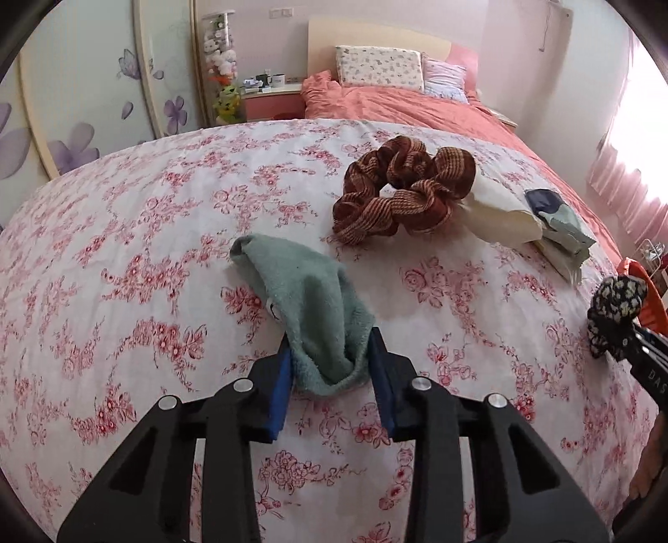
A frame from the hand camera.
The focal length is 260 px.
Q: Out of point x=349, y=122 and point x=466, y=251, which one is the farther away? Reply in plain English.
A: Of point x=349, y=122 and point x=466, y=251, the more distant from the viewpoint is point x=349, y=122.
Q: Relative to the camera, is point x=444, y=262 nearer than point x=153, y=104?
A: Yes
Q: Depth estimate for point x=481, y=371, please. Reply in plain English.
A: Point x=481, y=371 is at a depth of 121 mm.
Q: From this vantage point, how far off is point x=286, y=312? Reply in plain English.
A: Point x=286, y=312 appears at a camera distance of 112 mm.
